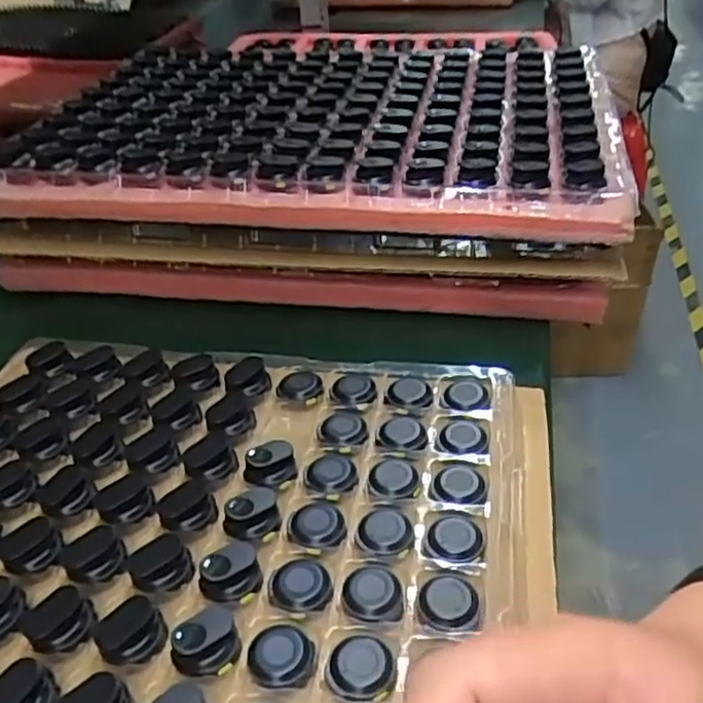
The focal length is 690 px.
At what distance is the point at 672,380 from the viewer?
5.199 ft

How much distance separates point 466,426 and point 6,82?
933 mm

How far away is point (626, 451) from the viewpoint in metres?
1.415

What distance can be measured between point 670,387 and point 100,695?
152.3 centimetres

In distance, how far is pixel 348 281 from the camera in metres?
0.537

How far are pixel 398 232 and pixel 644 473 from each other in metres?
1.083

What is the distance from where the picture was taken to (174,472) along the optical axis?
1.328 feet

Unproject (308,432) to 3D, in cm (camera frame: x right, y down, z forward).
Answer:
(-2.7, 5.1, 43.6)

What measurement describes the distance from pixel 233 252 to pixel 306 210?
6.8 centimetres

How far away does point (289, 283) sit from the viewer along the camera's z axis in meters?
0.546

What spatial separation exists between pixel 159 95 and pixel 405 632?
1.851 ft

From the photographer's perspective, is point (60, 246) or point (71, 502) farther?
point (60, 246)

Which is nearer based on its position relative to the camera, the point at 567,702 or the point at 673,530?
the point at 567,702

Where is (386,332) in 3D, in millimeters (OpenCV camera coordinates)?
(29, -15, 560)

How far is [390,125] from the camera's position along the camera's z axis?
57.3cm

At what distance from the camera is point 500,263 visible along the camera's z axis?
0.505m

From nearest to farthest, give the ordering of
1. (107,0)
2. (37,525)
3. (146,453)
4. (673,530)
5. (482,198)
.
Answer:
(37,525), (146,453), (482,198), (673,530), (107,0)

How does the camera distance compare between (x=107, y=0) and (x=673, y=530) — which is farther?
(x=107, y=0)

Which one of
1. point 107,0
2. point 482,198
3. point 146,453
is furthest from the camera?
point 107,0

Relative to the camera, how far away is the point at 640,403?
1.531 metres

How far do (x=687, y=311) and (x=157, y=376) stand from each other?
1618 millimetres

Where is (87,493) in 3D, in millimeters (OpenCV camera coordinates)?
(-151, 81, 391)

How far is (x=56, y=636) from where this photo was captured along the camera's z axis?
12.54 inches
